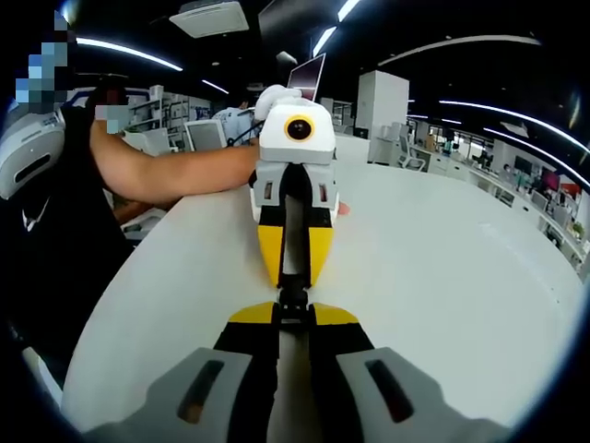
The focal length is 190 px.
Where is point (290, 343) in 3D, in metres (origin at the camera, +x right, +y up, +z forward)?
(-0.002, -0.079, 0.106)

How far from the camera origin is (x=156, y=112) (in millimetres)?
3656

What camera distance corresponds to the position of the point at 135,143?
69.4 centimetres

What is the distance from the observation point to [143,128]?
378.6 centimetres

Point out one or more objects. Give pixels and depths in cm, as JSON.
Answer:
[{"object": "buckle", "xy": [293, 297], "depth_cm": 13.2}]

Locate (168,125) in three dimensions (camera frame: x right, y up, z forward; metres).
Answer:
(-3.542, 2.658, 4.161)

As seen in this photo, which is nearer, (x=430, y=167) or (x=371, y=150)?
(x=430, y=167)

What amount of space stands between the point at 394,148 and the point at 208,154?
12.852ft

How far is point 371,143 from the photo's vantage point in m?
4.189

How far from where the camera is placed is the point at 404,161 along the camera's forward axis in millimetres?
2885

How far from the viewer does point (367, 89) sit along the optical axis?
12.722 feet

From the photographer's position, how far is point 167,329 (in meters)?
0.101

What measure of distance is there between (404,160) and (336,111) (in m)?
3.494

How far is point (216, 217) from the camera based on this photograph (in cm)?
25.0

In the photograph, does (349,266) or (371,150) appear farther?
(371,150)

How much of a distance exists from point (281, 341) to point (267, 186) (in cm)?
13.3

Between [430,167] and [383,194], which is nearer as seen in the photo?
[383,194]

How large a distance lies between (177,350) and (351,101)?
6.573 m
